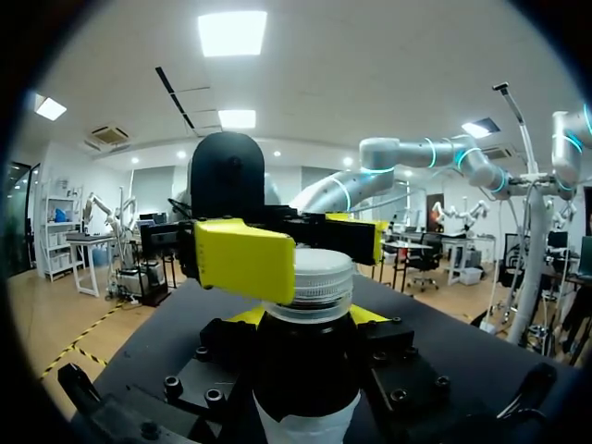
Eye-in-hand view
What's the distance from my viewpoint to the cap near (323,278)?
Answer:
0.2 ft.
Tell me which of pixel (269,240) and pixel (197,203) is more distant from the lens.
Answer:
Pixel (197,203).
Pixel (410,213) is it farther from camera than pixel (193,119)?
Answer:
Yep.
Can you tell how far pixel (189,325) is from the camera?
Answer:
1.1 ft.
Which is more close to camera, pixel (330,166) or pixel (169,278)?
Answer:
Pixel (169,278).
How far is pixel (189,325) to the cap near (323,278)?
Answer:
1.3 ft.
